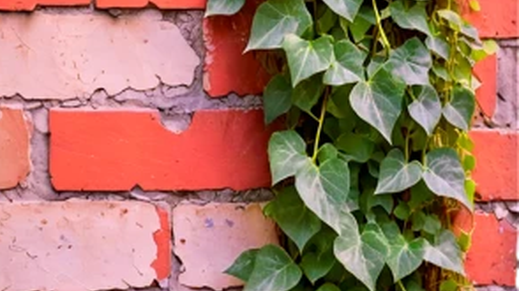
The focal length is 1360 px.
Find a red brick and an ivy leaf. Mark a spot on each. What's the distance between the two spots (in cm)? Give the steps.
Red brick: pixel (157, 150), depth ≈ 132.9 cm
Ivy leaf: pixel (361, 251), depth ≈ 128.9 cm
Difference across the image ≈ 21.6 cm
Depth difference = 132.9 − 128.9 = 4.0 cm
Distance = √(difference across the image² + depth difference²) = √(21.6² + 4.0²) = 22.0 cm
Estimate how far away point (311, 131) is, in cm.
132.8
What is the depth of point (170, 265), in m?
1.333
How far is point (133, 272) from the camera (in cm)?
132.8
